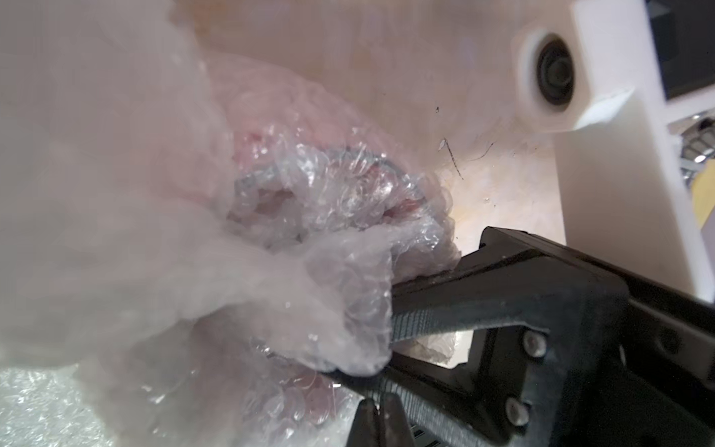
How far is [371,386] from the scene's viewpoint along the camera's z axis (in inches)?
3.95

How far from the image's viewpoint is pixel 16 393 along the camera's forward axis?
14.7cm

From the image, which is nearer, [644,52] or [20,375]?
[644,52]

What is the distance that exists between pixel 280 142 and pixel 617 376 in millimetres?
106

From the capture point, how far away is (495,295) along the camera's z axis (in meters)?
0.094

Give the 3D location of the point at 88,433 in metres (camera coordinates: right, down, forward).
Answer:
(-0.130, 0.096, 0.167)

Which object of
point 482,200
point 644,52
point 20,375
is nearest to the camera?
point 644,52

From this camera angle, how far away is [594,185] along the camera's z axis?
0.108 m

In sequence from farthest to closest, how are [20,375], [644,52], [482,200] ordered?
1. [482,200]
2. [20,375]
3. [644,52]

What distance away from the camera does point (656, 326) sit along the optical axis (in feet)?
0.281

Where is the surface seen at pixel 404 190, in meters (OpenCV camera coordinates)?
(0.014, -0.009, 0.098)

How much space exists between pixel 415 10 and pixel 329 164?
0.132 meters

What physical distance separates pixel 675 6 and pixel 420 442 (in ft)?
1.101

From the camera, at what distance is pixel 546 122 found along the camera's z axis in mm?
101

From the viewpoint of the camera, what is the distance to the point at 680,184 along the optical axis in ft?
0.277

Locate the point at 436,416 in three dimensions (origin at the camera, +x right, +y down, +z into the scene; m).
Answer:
(0.024, 0.055, 0.100)

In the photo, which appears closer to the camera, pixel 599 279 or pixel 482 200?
pixel 599 279

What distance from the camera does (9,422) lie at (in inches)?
5.90

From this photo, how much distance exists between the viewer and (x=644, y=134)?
8.6cm

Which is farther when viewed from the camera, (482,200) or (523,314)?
(482,200)

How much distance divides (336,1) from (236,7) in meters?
0.044

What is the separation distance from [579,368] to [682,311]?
0.029 metres

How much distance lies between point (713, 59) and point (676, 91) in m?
0.012
